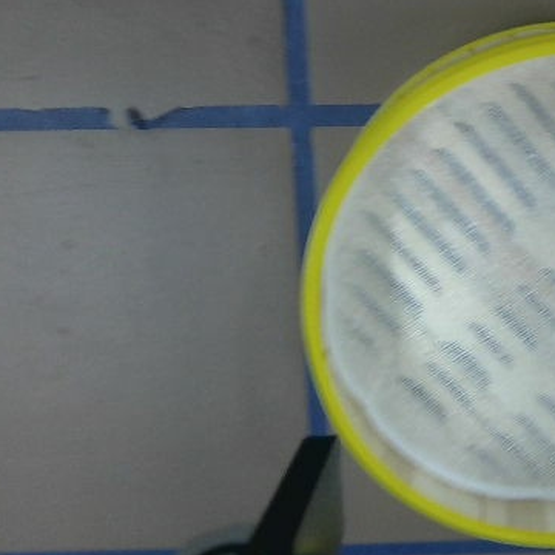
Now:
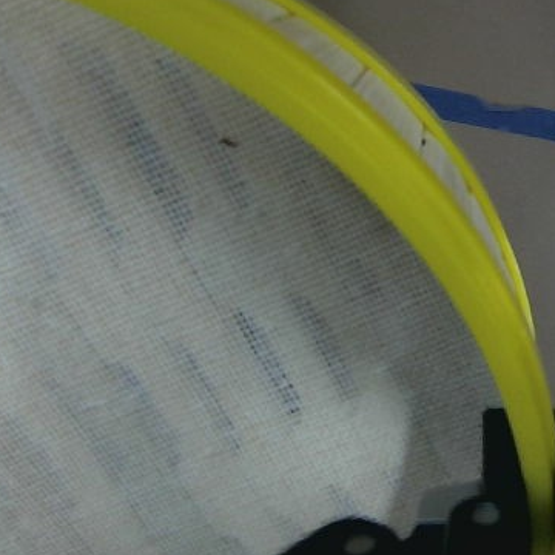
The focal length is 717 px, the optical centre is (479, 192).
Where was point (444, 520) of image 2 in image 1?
on the gripper
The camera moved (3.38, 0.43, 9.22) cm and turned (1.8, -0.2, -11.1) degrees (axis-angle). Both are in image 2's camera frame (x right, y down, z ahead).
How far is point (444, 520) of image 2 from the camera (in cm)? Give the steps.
Match in image 1: it moves with the camera, so can't triangulate
Estimated depth: about 11.7 cm
